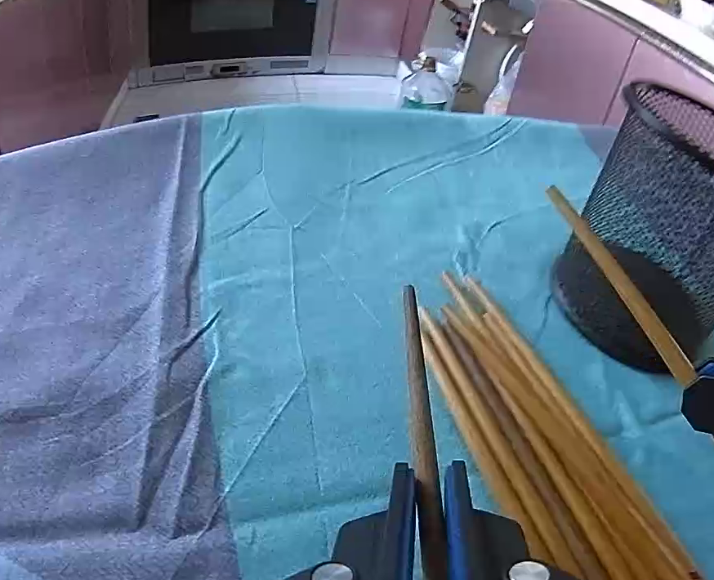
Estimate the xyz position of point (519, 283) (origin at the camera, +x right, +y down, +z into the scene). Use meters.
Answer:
(0.071, -0.003, 0.212)

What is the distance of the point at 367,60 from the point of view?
2207mm

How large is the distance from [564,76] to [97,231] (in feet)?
3.784

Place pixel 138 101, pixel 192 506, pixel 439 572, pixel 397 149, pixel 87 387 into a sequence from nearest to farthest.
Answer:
pixel 439 572
pixel 192 506
pixel 87 387
pixel 397 149
pixel 138 101

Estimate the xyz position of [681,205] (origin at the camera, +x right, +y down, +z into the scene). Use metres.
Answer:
(0.106, -0.032, 0.141)

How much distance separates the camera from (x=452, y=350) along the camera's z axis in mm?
178

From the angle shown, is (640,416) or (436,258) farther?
(436,258)

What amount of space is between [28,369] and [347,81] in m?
2.251

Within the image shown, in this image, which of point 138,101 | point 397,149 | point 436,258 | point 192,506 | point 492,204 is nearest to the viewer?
point 192,506

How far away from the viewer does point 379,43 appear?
2162mm

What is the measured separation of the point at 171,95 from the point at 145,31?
33.1 centimetres

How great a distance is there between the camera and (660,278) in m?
0.159

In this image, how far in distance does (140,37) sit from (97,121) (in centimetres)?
57.3

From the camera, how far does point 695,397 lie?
0.405 feet

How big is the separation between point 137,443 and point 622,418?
17.0 cm

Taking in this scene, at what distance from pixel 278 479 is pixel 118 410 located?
0.192ft

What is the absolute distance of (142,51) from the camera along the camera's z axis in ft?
6.217

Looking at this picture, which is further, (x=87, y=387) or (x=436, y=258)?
(x=436, y=258)

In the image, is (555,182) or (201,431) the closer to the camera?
(201,431)

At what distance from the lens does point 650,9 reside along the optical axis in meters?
0.726

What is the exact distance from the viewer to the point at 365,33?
2110 mm

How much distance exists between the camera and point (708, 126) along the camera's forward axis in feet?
0.577

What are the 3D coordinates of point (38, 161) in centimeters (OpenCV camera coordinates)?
(-18.0, -7.6, 23.5)
